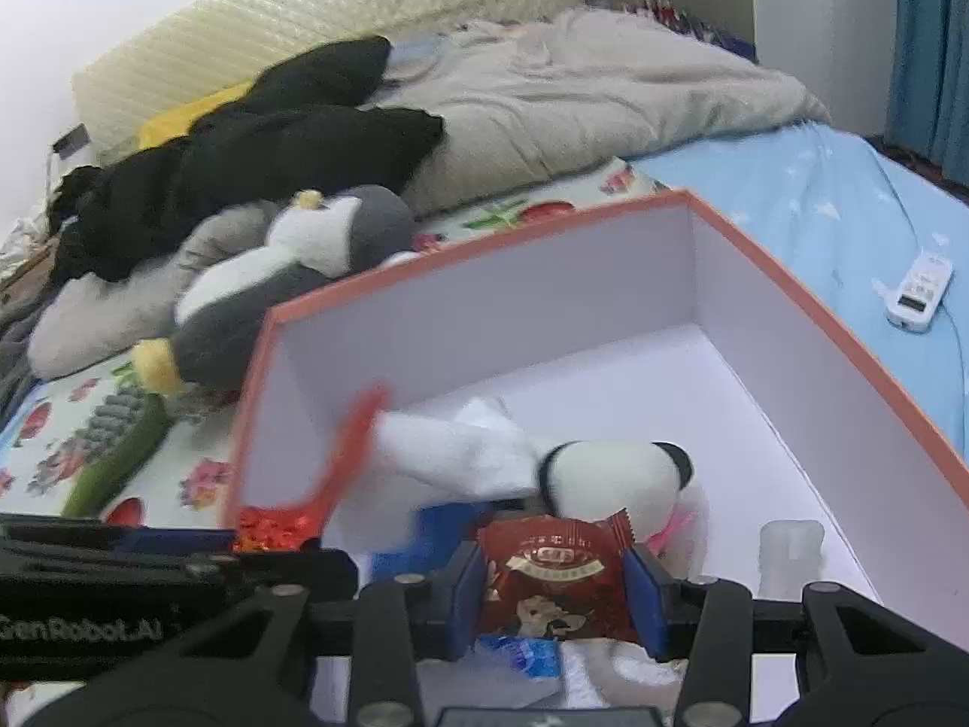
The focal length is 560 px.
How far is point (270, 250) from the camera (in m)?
0.468
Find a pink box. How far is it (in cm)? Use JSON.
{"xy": [639, 318], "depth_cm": 41.8}
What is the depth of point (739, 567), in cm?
28.6
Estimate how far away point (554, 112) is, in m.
0.656
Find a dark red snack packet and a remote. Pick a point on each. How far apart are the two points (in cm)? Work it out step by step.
Dark red snack packet: pixel (555, 573), depth ≈ 14.5 cm
Remote: pixel (910, 305), depth ≈ 38.8 cm
Offset across the image ≈ 33.2 cm
Depth offset = 38.8 - 14.5 = 24.3 cm
Total distance = sqrt(offset across the image^2 + depth offset^2) = sqrt(33.2^2 + 24.3^2) = 41.1 cm
